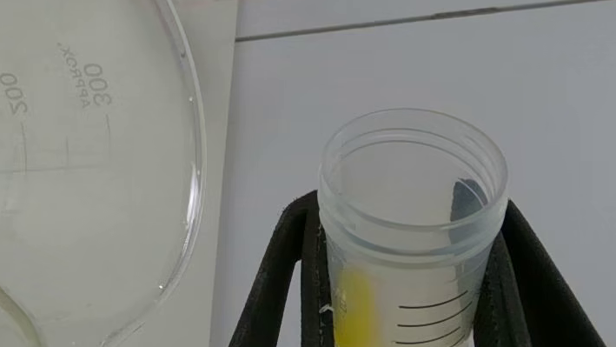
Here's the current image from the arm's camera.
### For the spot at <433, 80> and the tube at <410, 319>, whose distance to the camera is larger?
spot at <433, 80>

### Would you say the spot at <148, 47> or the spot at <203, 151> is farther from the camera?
spot at <203, 151>

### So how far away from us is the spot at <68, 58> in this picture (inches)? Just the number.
10.4

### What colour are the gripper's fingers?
Black

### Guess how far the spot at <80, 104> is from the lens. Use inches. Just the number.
10.5

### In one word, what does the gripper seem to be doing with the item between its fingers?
Holding

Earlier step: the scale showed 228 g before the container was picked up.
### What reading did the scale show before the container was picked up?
228 g

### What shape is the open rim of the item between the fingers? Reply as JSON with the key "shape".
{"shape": "round"}

